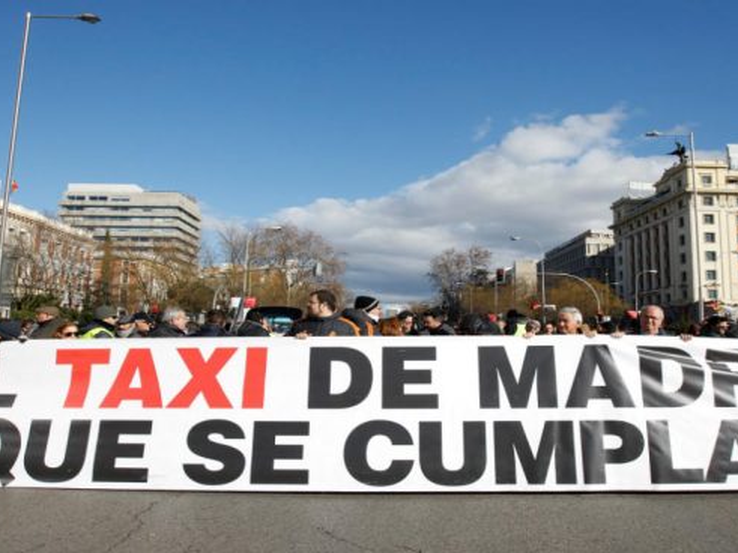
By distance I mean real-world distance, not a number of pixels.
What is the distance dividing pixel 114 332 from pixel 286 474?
387 centimetres

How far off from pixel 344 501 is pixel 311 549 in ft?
3.36

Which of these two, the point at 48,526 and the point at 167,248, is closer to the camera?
the point at 48,526

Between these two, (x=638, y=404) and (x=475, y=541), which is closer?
(x=475, y=541)

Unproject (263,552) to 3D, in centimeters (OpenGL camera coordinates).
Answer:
(-62, -165, -385)

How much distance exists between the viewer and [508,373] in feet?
17.5

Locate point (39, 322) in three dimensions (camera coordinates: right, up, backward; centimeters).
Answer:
(-415, -58, -830)

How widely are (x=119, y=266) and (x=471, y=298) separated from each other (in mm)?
35113

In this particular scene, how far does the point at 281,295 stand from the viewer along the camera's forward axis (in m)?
58.1

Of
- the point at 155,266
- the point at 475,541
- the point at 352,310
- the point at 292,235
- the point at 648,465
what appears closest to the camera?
the point at 475,541

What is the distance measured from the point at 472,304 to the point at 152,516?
63763 mm

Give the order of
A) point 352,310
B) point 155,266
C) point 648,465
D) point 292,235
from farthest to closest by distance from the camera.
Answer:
point 292,235
point 155,266
point 352,310
point 648,465

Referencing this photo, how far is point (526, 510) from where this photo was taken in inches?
180

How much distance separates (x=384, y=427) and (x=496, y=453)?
3.05 feet

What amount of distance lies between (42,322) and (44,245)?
141ft

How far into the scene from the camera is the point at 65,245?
46297mm

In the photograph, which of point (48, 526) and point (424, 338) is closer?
point (48, 526)

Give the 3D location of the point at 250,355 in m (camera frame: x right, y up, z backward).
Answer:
(-1.02, -0.69, -5.59)

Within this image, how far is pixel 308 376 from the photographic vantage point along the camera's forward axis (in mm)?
5452

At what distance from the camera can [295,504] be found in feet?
15.9

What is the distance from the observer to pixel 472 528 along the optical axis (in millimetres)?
4233

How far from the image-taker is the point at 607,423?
5.07m

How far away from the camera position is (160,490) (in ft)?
17.3
